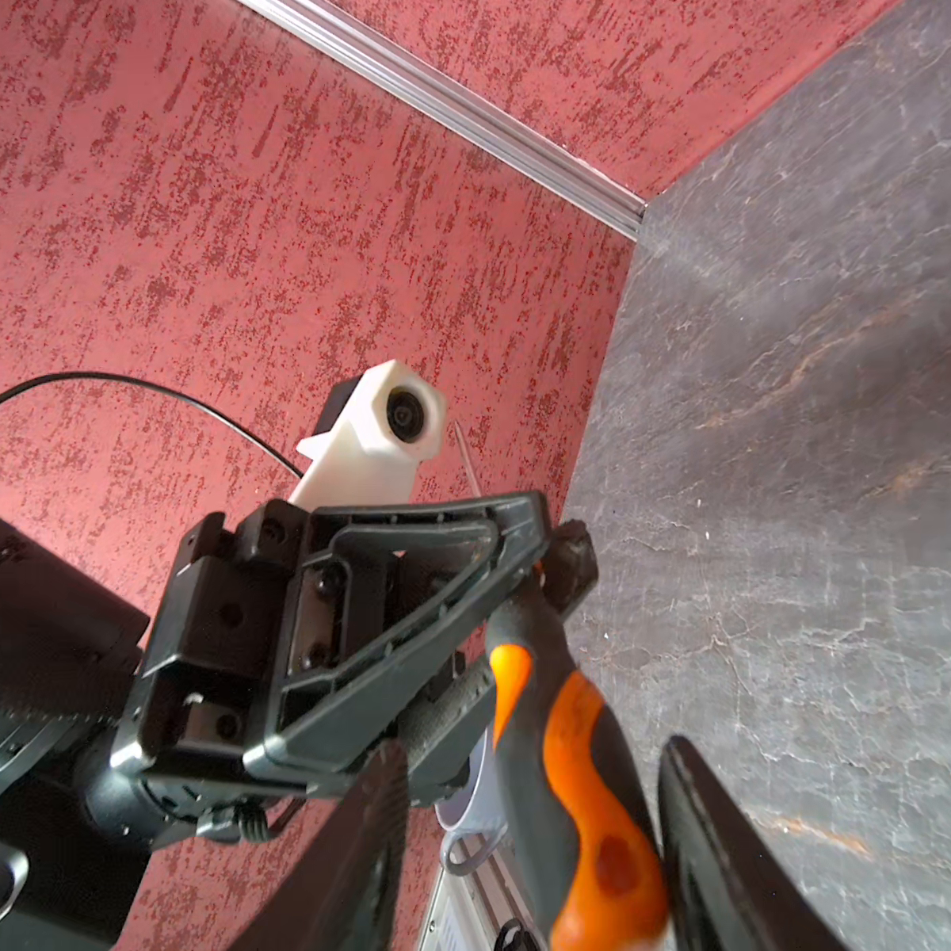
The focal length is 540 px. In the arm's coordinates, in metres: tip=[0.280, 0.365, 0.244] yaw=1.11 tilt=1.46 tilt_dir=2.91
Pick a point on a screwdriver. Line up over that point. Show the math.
Screwdriver: at (573, 797)
Where the gripper would land: (520, 768)
Offset right in the image ≈ 0.008 m
Offset up in the image ≈ -0.006 m
Image right, in the arm's axes = (cos(yaw), sin(yaw)) = (cos(1.11), sin(1.11)) = (0.445, 0.896)
Image up, in the arm's axes = (-sin(yaw), cos(yaw)) = (-0.896, 0.445)
Move = offset right * image right + offset up * image up = 0.008 * (0.445, 0.896) + (-0.006) * (-0.896, 0.445) = (0.009, 0.004) m
New position = tip + move = (0.280, 0.365) + (0.009, 0.004) = (0.289, 0.369) m
Length of the move = sqrt(0.009^2 + 0.004^2) = 0.010 m
Lined up already (within 0.02 m)? 0.010 < 0.02, so yes
